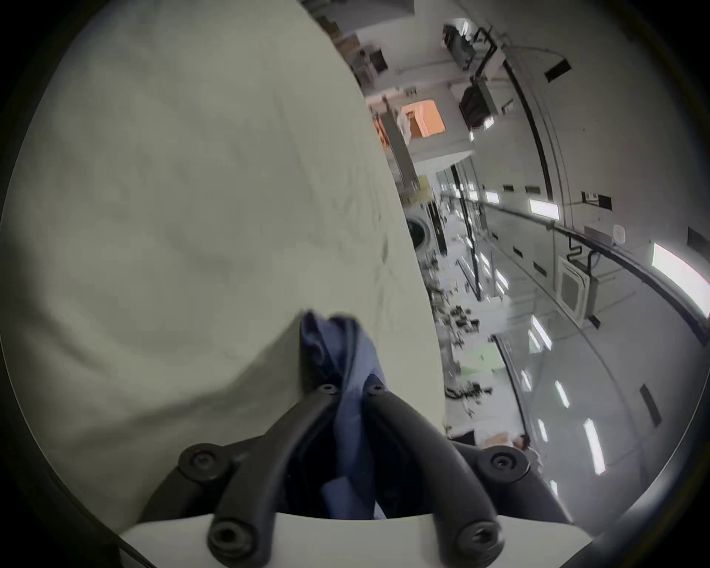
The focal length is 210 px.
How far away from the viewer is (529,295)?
19.910 ft

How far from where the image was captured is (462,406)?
4.069m

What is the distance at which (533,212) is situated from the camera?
359.3cm

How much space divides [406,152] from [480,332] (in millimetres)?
7353

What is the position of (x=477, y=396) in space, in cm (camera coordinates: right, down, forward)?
(275.0, 251.9, 376.4)

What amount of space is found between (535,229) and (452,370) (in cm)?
631.6

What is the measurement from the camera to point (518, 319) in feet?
20.696

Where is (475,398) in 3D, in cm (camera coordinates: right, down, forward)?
(270.9, 257.8, 379.7)

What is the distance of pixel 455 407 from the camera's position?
4092mm

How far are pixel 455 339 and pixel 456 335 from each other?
0.122 m

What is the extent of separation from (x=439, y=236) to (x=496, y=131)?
8.071 metres

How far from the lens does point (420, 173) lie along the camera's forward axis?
7.204 meters

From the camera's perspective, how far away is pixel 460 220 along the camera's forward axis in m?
7.815

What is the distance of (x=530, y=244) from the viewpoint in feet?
22.034

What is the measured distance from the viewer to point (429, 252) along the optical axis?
2.181 meters

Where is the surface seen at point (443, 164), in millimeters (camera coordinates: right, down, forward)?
(3215, -4409, 6471)

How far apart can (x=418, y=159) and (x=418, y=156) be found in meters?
0.125
